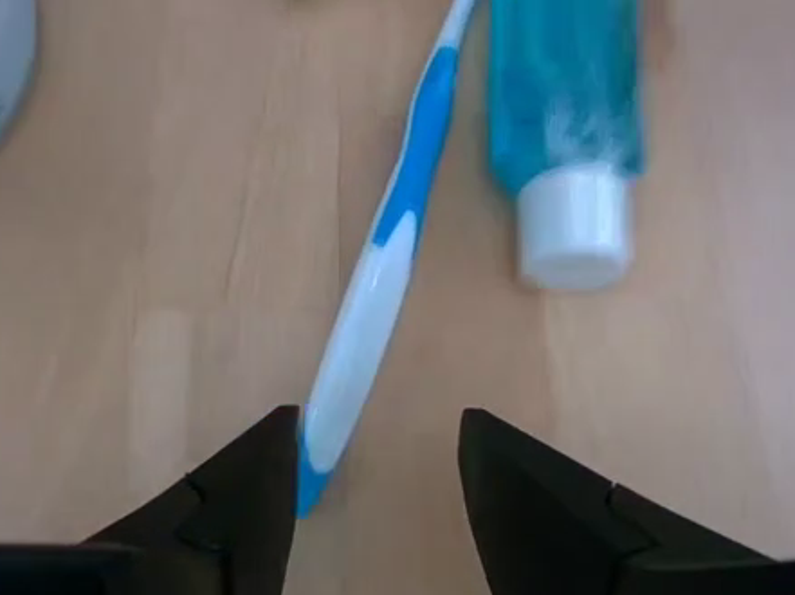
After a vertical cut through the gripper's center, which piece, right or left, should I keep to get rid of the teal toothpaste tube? left
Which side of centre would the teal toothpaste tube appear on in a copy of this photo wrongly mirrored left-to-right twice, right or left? right
